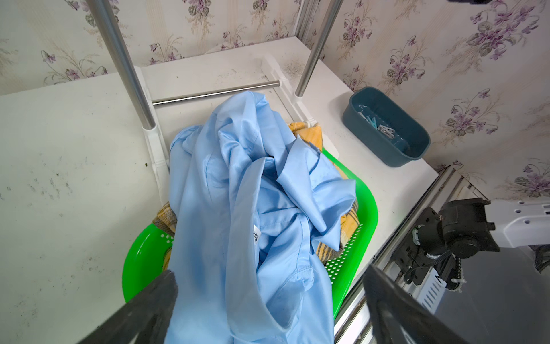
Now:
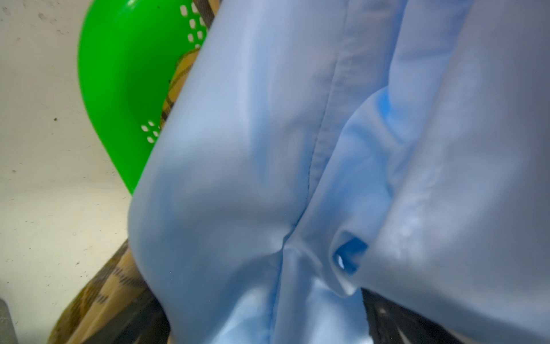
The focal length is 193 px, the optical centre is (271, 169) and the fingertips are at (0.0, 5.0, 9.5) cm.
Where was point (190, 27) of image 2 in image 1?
[166, 238]
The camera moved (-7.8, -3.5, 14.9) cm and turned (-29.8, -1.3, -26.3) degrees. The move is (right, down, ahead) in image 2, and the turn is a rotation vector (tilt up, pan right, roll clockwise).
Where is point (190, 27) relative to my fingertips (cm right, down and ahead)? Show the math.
Same point in image 1: (166, 238)
Lens distortion: small, but non-square pixels can throw off triangulation
Estimated depth ≈ 12.8 cm
Right of the camera ≈ -5.4 cm
Down from the camera ≈ -8.8 cm
From the fingertips = (right, down, depth) - fingertips = (-5.4, -8.8, 12.8) - (0.0, 5.0, 9.5) = (-5.4, -13.8, 3.3) cm
Between the fingers? no
